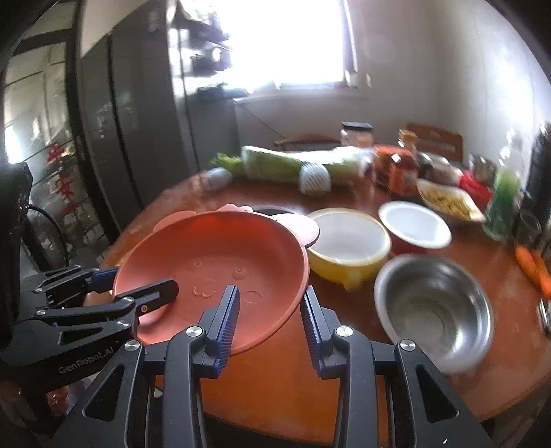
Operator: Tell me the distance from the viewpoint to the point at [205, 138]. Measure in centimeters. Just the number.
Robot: 102.7
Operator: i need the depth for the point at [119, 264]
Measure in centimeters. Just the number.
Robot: 30.6
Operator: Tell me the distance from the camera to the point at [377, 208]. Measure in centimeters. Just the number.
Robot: 38.7
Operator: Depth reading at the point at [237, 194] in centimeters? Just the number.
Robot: 48.7
